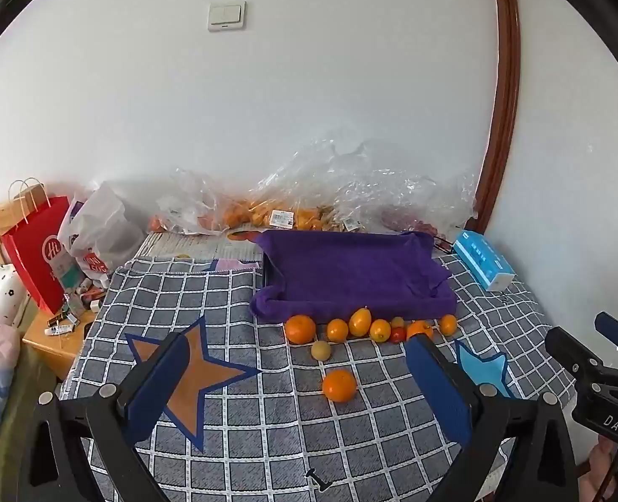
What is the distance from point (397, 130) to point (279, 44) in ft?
1.203

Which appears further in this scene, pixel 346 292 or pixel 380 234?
pixel 380 234

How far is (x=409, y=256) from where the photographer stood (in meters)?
0.532

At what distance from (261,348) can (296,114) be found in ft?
1.683

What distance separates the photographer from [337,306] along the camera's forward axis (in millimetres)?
363

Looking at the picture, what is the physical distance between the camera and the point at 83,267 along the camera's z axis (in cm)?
52.6

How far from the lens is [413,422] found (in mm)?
243

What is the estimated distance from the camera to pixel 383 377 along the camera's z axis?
0.304 m

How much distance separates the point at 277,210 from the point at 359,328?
1.129 feet

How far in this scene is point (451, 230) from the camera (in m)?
0.677

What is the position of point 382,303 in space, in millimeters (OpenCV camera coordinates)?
(111, 79, 374)

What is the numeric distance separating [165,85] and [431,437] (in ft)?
2.714

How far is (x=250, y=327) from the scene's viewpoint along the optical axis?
13.68 inches

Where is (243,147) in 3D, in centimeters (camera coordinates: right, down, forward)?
(-15.7, -25.4, 58.3)

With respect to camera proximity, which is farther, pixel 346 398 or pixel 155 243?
pixel 155 243

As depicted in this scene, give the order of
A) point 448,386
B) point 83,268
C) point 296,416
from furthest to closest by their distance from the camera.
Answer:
point 83,268 > point 296,416 > point 448,386

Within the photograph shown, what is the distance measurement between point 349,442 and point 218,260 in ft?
1.251

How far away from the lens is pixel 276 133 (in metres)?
0.576

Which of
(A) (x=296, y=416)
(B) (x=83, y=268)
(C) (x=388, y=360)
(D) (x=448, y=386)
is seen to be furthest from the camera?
(B) (x=83, y=268)

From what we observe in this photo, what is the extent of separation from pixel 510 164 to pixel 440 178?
0.254 meters

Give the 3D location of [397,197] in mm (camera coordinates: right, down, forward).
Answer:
(195, -120, 545)

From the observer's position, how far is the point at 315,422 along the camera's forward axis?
24.0cm

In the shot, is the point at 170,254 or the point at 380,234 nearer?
the point at 170,254
